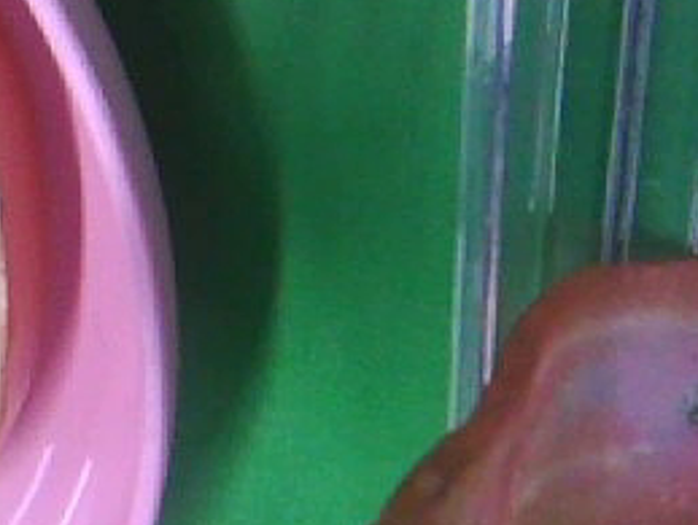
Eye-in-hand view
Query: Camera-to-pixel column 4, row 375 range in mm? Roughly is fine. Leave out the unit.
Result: 182
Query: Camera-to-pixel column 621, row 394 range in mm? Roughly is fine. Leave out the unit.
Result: 186
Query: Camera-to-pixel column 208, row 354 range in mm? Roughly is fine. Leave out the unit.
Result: 202
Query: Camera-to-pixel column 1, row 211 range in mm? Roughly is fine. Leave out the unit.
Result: 172
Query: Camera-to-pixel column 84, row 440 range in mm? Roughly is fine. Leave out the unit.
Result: 195
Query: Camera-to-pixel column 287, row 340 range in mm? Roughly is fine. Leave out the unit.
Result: 198
